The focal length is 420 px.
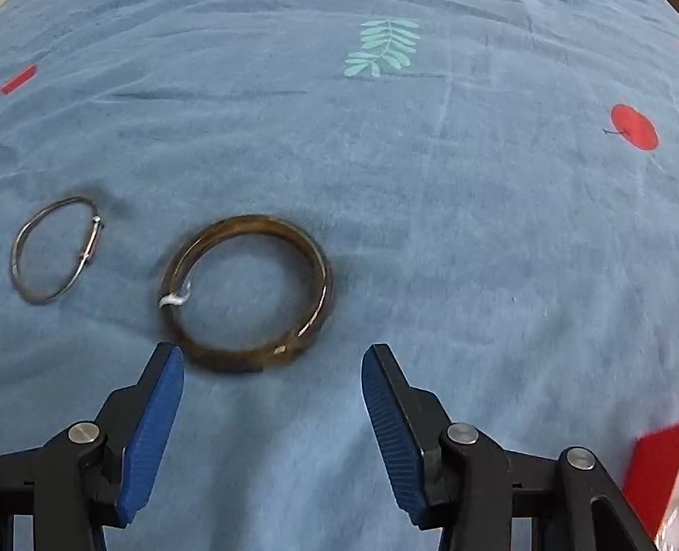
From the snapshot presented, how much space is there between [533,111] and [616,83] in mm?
118

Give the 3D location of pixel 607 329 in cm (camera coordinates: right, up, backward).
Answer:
(12.8, -2.7, -16.8)

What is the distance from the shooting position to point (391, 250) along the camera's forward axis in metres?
0.19

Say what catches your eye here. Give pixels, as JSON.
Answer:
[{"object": "brown bangle", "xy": [245, 291]}]

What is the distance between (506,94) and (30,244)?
32.1cm

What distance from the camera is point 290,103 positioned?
0.797 feet

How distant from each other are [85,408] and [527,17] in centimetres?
45.4

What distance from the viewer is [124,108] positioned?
9.74 inches

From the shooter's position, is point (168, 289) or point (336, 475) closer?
point (336, 475)

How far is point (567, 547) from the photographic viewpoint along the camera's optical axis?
0.05 metres

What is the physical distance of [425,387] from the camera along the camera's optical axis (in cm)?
15.8

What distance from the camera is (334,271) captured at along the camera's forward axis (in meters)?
0.18

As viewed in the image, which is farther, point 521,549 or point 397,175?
point 397,175

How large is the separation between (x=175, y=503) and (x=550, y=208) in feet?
0.72

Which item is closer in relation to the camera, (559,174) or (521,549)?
(521,549)

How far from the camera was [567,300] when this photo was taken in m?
0.18

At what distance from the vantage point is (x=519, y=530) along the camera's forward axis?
12.9 centimetres

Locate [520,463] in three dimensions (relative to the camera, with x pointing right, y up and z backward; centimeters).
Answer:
(3.9, -3.9, -7.6)
